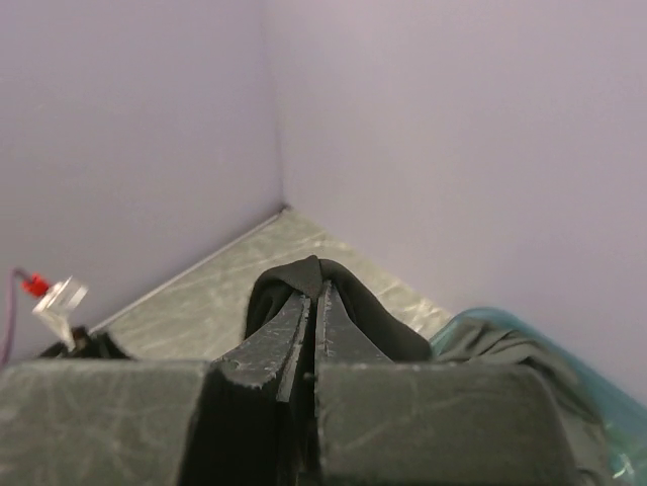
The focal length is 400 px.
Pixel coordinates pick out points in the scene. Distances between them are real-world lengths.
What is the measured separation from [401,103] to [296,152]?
0.344 meters

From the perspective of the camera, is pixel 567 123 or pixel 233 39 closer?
pixel 567 123

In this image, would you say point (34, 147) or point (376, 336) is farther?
point (34, 147)

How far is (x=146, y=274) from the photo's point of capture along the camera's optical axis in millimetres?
849

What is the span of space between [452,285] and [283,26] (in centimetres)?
57.8

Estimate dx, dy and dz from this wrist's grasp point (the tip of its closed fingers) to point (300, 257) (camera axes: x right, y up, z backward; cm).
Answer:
(-6.6, -2.0, -76.4)

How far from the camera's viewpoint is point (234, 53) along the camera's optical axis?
2.478 ft

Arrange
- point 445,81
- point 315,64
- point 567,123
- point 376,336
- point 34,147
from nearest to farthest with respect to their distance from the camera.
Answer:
point 376,336, point 567,123, point 445,81, point 34,147, point 315,64

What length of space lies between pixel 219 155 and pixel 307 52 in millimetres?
282

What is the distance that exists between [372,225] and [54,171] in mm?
572

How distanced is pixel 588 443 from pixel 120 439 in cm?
73.9

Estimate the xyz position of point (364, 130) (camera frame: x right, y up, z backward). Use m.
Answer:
(0.059, 0.200, -0.716)

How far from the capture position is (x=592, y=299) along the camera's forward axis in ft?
1.809

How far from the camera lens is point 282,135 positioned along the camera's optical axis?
918 millimetres

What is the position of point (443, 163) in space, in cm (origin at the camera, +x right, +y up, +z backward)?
(17.6, 12.2, -62.5)

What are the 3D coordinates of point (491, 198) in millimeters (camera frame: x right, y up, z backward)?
(238, 63, -590)

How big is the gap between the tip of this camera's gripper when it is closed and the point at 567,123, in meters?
0.446

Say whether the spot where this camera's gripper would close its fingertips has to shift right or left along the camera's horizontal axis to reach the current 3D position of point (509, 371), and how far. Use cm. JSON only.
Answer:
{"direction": "right", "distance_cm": 2.0}

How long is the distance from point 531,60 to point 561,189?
0.164 meters

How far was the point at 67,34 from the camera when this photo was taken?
0.554 metres

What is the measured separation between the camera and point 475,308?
70.9 centimetres

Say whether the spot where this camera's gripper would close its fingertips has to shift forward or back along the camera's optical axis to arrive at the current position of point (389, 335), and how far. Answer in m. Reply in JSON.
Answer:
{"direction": "forward", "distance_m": 0.030}

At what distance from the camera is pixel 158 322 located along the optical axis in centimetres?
79.1

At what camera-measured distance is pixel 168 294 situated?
843mm

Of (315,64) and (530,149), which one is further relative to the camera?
(315,64)

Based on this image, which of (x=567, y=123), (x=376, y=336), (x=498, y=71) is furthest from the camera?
(x=498, y=71)

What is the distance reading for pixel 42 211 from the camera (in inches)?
25.16
